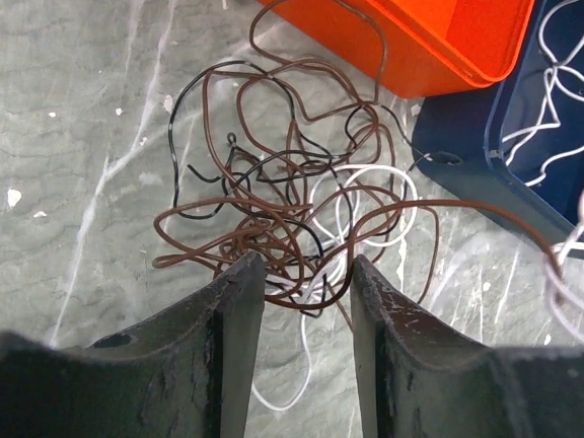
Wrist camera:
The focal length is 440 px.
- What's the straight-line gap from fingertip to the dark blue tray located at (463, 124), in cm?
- My estimate: 13.2 cm.
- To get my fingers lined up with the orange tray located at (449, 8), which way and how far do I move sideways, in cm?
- For the orange tray located at (449, 8): 8.1 cm right.
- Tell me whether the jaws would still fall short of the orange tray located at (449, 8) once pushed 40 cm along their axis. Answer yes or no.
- No.
